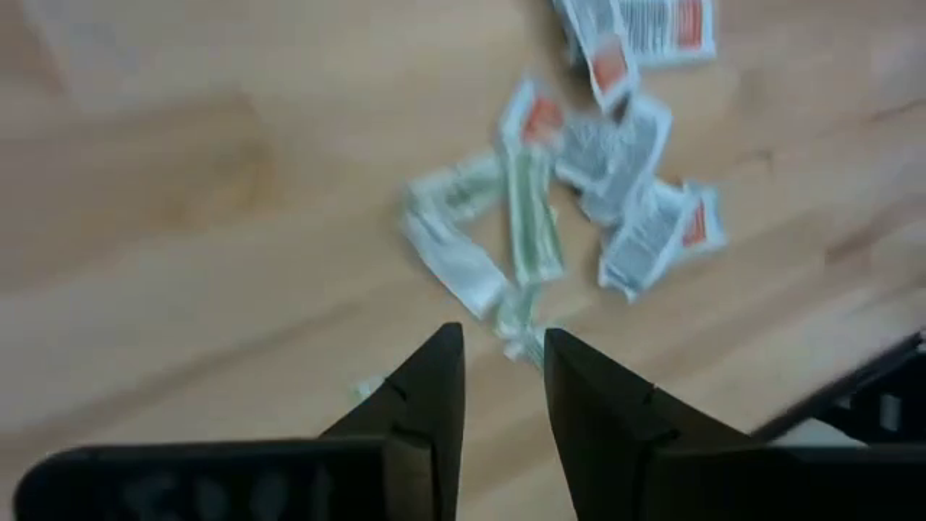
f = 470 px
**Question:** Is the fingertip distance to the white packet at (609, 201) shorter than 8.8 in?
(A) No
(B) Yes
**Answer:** B

